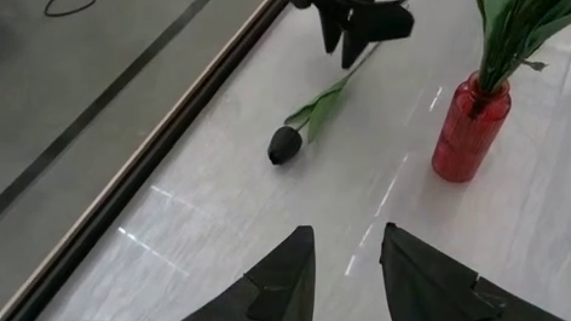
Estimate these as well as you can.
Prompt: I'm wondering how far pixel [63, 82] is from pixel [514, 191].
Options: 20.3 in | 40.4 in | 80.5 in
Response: 80.5 in

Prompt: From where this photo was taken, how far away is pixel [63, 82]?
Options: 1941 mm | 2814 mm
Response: 1941 mm

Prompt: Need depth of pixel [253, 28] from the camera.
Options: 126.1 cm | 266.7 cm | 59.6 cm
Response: 59.6 cm

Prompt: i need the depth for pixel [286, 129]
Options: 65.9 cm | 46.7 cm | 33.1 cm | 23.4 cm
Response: 46.7 cm

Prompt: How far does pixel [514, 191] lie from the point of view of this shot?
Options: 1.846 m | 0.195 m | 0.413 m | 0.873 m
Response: 0.413 m

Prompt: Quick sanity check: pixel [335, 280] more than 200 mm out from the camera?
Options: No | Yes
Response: Yes

